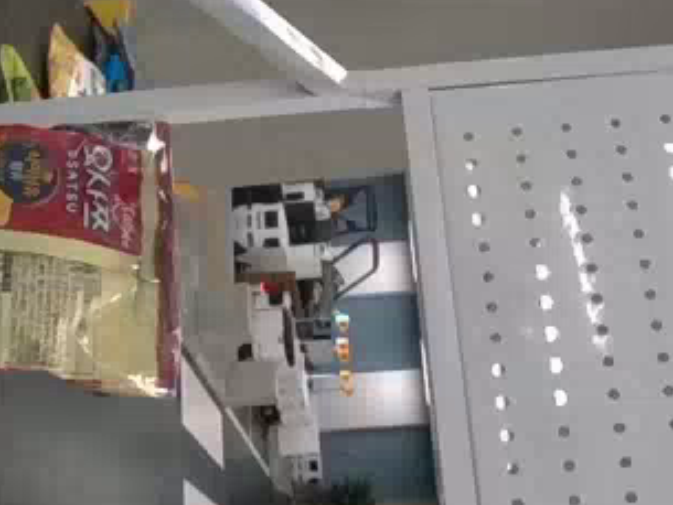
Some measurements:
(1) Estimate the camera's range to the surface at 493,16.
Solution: ~205.9 cm
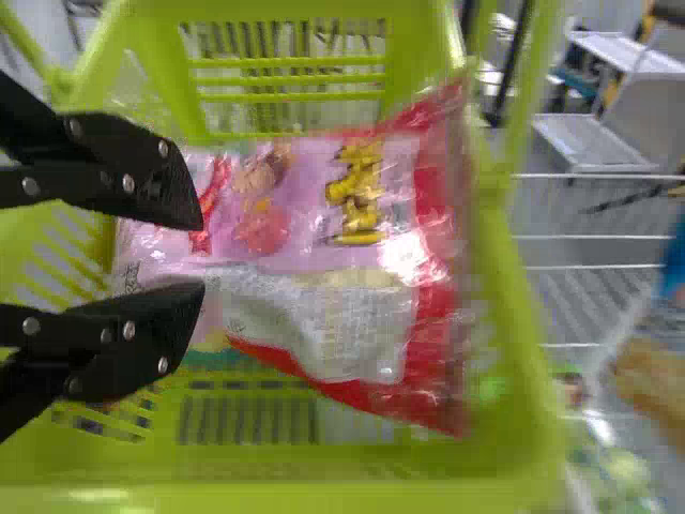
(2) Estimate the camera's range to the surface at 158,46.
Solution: ~34.2 cm
